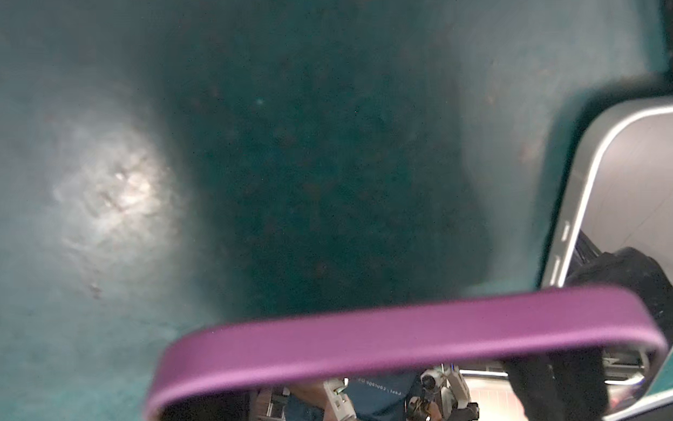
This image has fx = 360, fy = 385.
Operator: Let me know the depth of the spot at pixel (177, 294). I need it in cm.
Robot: 9.6 cm.
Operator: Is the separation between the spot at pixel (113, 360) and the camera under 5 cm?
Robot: No.
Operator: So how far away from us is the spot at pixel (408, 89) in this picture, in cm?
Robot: 7.6 cm.
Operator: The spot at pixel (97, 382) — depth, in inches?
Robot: 4.2 in.
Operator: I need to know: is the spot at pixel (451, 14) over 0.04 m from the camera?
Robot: Yes.
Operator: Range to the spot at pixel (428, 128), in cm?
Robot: 8.1 cm.
